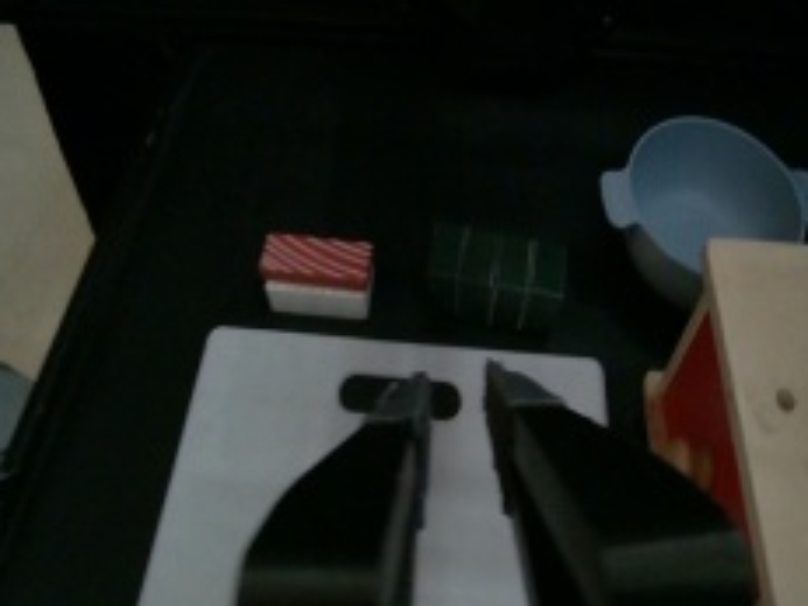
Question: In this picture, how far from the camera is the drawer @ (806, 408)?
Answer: 23.7 centimeters

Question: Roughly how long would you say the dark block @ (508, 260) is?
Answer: 8.8 centimeters

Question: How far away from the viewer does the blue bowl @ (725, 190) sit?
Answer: 40.1 centimeters

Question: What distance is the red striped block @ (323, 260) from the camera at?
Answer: 37.3 centimeters

